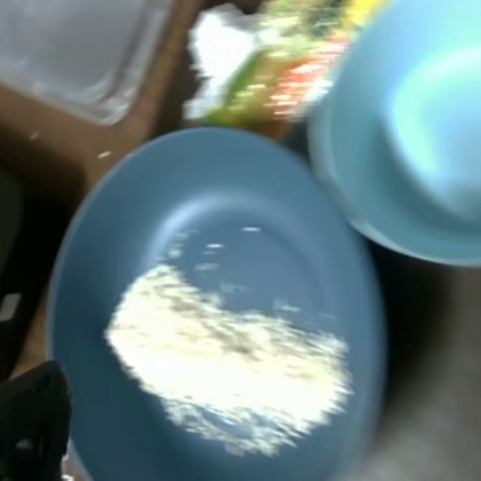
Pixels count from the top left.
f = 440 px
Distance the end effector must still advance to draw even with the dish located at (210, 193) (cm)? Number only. 17.3
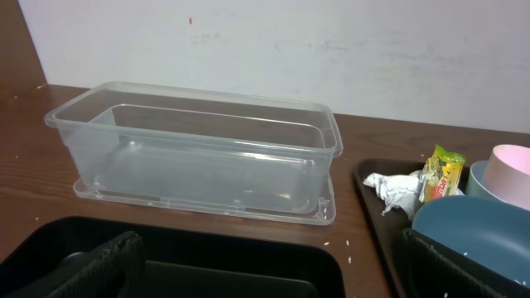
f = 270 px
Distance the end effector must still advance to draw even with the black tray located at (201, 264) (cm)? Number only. 11.3
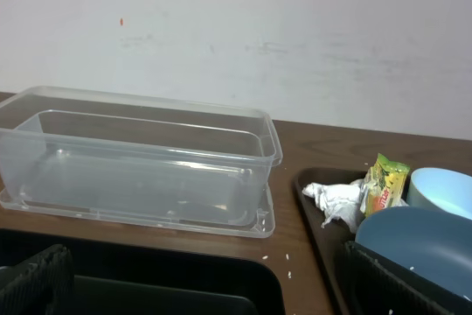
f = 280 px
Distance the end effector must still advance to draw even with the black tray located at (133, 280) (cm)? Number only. 11.4
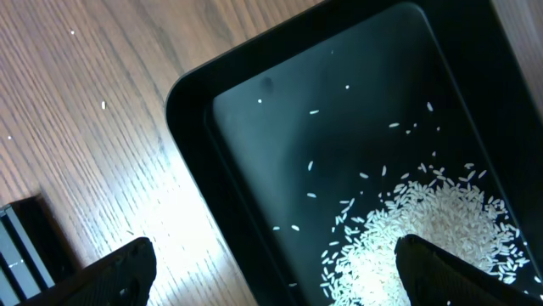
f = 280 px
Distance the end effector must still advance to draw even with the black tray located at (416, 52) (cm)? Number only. 12.2
